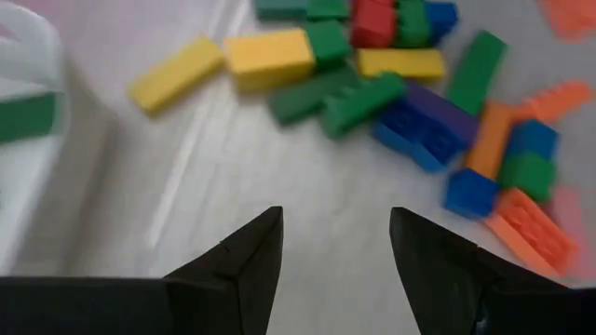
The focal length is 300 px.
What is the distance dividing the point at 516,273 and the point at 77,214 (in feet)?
0.779

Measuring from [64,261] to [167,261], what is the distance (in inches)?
2.49

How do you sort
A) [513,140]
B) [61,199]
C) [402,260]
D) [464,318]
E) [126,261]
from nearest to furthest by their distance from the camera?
1. [464,318]
2. [402,260]
3. [61,199]
4. [126,261]
5. [513,140]

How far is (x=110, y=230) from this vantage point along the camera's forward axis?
0.202m

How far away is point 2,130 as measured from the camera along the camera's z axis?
0.628ft

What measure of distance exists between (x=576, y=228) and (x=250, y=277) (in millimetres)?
301

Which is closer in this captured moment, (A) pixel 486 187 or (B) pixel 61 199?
(B) pixel 61 199

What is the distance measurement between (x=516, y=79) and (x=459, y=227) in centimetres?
16.6

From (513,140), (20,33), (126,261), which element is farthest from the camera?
(513,140)

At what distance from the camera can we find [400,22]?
0.823 feet

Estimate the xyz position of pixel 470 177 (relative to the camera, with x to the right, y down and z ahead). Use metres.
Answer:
(0.134, 0.005, 0.237)

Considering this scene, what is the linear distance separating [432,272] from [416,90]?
0.693 feet

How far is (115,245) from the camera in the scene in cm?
20.1

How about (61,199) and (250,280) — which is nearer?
(250,280)

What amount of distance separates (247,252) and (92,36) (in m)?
0.250

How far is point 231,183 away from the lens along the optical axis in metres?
0.224

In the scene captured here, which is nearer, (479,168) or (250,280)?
(250,280)

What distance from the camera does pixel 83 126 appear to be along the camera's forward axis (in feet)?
0.591

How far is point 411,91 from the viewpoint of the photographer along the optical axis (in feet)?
0.825

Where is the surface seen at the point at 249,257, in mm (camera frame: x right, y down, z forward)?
(-12, 20, 69)

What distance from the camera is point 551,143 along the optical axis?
24.4cm

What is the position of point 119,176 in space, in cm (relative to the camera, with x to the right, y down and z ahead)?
(-12.8, 0.4, 21.1)

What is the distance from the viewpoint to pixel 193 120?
0.753ft
